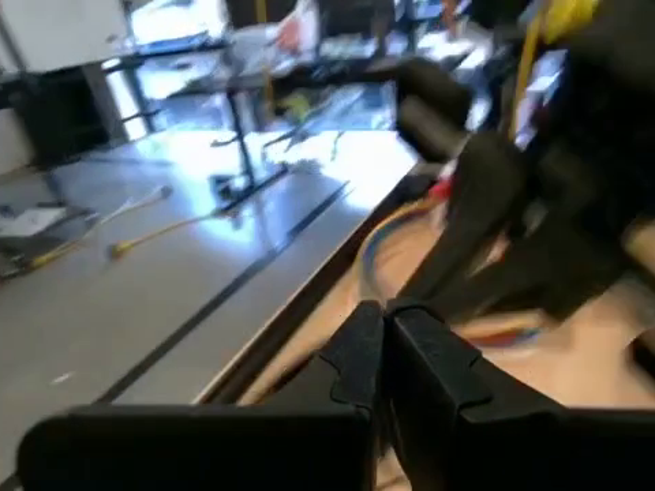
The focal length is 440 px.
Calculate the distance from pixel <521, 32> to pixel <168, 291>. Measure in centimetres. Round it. 187
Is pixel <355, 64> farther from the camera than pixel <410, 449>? yep
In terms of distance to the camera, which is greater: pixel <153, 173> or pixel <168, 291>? pixel <153, 173>
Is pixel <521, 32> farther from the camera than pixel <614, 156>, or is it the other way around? pixel <521, 32>
